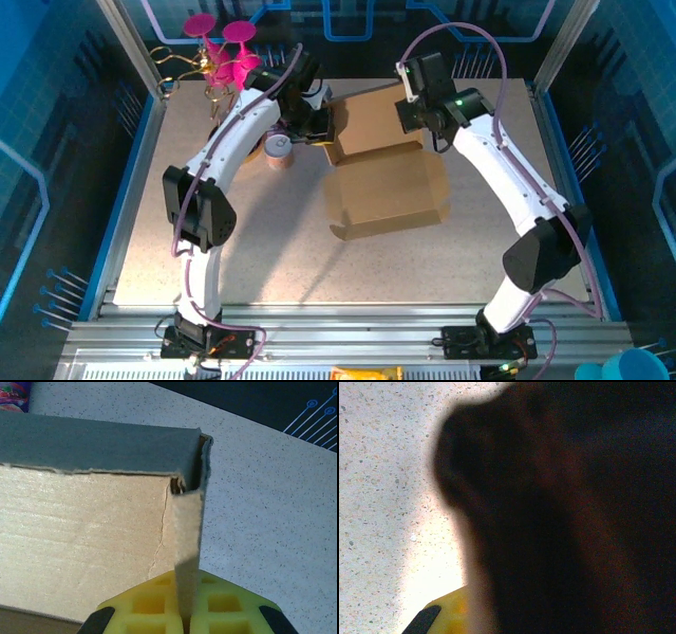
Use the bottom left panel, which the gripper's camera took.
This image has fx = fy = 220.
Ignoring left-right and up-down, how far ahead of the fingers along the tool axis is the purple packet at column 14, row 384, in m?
0.333 metres
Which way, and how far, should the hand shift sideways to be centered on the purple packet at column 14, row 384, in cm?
left by 27.5 centimetres
